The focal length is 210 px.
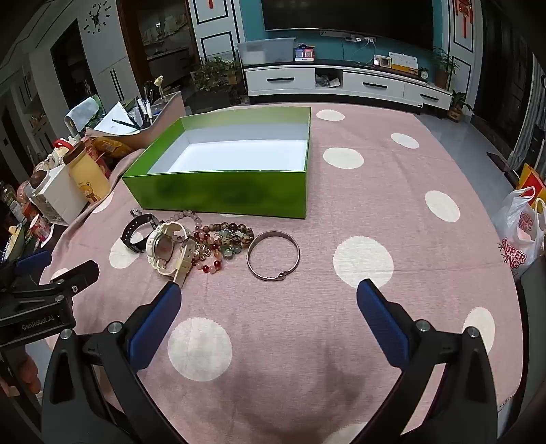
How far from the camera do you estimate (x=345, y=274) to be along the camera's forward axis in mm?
211

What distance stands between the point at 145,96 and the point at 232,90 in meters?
1.42

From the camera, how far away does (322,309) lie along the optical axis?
19.1 cm

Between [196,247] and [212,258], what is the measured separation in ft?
0.08

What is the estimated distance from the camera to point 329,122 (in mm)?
439

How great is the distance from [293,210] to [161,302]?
0.644 feet

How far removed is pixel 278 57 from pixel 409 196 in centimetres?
173.6

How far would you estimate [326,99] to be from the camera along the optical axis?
1615 mm

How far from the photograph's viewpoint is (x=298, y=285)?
21.1 centimetres

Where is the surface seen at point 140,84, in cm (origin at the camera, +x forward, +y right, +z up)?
(180.2, -159.0, 168.6)

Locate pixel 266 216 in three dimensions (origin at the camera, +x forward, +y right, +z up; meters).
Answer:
(0.274, -0.004, 0.007)

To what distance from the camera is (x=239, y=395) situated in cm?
14.2

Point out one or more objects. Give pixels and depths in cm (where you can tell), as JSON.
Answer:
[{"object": "metal bangle", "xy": [273, 256]}, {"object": "plastic bag", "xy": [522, 235]}, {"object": "white TV cabinet", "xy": [347, 81], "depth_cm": 141.9}]

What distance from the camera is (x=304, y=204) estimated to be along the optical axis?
0.24 meters

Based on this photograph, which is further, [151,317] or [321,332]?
[321,332]

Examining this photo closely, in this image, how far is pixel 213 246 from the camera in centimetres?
23.0

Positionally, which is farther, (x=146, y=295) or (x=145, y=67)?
(x=145, y=67)

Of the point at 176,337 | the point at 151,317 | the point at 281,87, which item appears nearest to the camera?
the point at 151,317
